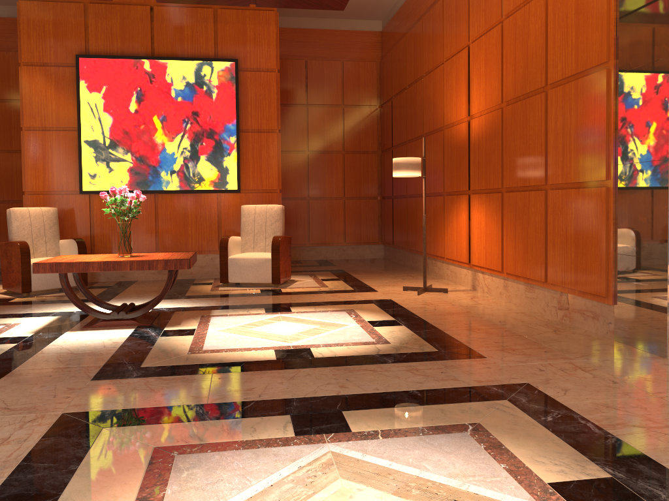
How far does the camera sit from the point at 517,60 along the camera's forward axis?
16.9 feet

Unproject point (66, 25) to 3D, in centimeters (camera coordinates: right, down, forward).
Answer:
(-335, -253, 724)

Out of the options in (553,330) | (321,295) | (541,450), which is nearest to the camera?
(541,450)

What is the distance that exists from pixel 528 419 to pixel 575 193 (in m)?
2.28

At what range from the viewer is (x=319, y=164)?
1001 centimetres

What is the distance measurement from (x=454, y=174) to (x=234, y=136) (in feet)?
9.44

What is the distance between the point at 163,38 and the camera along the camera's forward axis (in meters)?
7.43

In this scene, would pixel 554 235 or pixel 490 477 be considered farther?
pixel 554 235

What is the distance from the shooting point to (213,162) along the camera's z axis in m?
7.52

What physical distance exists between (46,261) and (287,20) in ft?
22.2

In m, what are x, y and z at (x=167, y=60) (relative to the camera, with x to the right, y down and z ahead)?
(-2.13, -2.13, 7.39)

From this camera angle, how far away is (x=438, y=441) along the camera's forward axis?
7.53ft

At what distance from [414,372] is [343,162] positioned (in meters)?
7.13

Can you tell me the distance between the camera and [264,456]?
7.14 ft

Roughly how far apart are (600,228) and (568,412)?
5.96ft

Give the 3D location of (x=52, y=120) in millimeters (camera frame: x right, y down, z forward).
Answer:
(-3533, -1343, 7255)

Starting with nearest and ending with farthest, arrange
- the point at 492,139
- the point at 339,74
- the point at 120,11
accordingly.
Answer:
the point at 492,139
the point at 120,11
the point at 339,74

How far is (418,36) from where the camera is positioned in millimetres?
7946

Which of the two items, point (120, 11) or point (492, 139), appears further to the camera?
point (120, 11)

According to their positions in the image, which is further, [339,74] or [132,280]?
[339,74]

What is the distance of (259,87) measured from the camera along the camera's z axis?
7646 millimetres

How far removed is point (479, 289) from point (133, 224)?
438 cm

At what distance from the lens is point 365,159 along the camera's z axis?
10.1 metres
